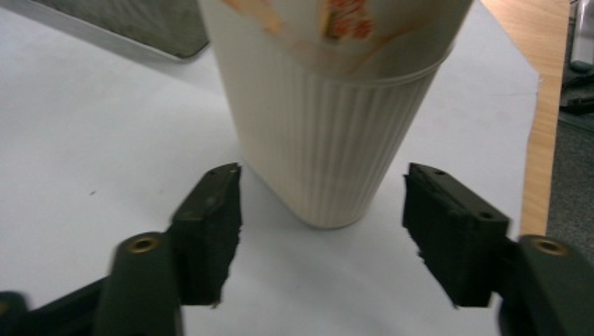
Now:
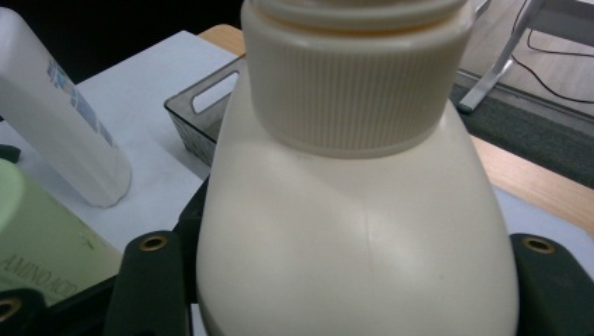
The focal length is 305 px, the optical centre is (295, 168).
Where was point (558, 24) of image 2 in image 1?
out of view
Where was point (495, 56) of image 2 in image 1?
out of view
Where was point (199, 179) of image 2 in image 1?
[19, 15]
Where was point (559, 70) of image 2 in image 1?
out of view
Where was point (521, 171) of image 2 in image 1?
out of view
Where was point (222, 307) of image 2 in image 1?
out of view
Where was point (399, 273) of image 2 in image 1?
out of view
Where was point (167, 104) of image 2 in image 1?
out of view
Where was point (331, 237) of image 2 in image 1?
out of view
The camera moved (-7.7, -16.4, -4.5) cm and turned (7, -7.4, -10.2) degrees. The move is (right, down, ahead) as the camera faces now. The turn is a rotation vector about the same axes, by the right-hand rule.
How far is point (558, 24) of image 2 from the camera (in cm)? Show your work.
Match in image 1: out of view, so can't triangulate
Depth: about 125.5 cm
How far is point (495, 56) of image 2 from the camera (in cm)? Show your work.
Match in image 1: out of view, so can't triangulate
Depth: about 164.0 cm
